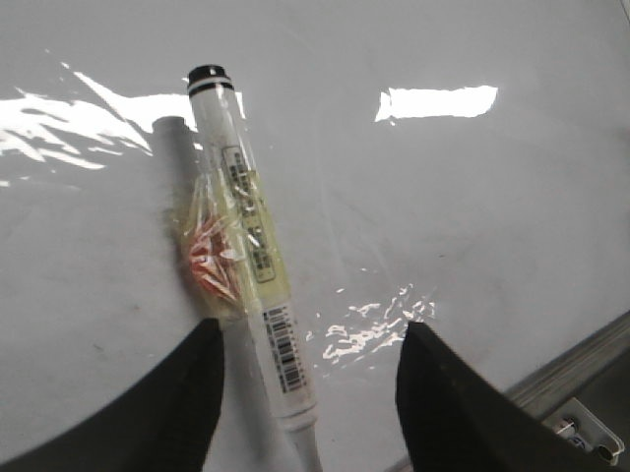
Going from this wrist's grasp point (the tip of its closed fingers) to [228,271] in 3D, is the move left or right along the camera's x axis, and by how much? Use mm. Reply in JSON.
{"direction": "left", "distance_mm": 28}

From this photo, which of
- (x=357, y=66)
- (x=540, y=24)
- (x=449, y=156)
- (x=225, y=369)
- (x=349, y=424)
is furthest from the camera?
(x=540, y=24)

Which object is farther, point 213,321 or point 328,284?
point 328,284

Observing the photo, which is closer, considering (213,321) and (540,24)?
(213,321)

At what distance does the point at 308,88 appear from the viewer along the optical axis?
8.68 inches

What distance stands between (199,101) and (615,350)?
0.935ft

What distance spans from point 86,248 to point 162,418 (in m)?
0.09

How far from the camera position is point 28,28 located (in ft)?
0.52

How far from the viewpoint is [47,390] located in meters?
0.14

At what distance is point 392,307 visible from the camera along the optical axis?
214mm

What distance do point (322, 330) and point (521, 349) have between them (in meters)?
0.13

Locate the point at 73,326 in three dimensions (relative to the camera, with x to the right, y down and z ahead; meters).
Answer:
(-0.070, 0.032, 0.143)

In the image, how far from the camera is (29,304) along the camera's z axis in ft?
0.45

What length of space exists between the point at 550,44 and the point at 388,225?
258mm

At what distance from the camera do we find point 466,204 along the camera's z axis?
0.871 feet

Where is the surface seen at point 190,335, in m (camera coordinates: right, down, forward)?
(-0.026, 0.025, 0.101)

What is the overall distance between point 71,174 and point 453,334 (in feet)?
0.58

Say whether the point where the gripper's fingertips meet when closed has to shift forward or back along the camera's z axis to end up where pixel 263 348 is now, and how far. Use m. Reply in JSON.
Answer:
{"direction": "forward", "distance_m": 0.038}

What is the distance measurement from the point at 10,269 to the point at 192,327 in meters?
0.06

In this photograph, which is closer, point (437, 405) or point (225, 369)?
point (437, 405)

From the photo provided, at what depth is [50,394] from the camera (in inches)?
5.32

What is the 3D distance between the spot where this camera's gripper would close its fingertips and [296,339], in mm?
43

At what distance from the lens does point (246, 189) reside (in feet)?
0.53

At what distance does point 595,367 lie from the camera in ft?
0.92

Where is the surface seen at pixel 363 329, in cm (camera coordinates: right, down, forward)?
(2.0, 4.7, 20.2)

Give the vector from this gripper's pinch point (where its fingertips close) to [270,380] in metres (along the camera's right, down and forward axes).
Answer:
(-0.014, 0.019, 0.039)

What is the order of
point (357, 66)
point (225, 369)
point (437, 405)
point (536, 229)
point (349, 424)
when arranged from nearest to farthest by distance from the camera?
1. point (437, 405)
2. point (225, 369)
3. point (349, 424)
4. point (357, 66)
5. point (536, 229)
